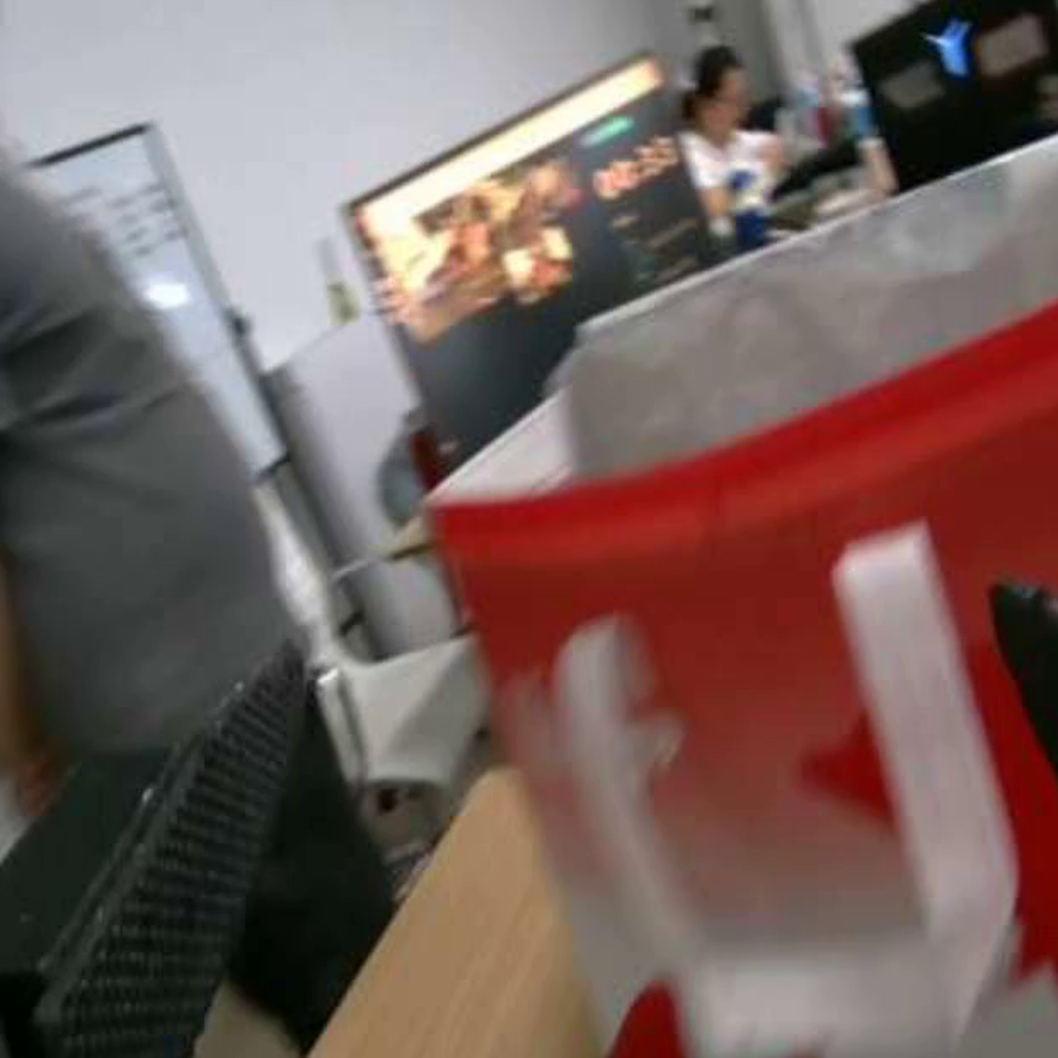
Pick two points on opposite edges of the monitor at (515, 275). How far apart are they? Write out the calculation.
Actual size ≈ 56.5 cm
Edge pixels: (396, 337), (691, 184)
Size in pixels = √((691 - 396)² + (337 - 184)²) = 332 px
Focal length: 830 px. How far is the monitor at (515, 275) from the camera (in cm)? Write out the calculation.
Distance = focal length × actual size / size in pixels = 830 × 56.5 / 332 = 141.2 cm
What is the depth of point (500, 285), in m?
1.368
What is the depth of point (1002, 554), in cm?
23.5
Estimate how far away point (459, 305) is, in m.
1.347
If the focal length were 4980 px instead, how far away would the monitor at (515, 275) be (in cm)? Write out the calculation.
Distance = focal length × actual size / size in pixels = 4980 × 56.5 / 332 = 847.5 cm
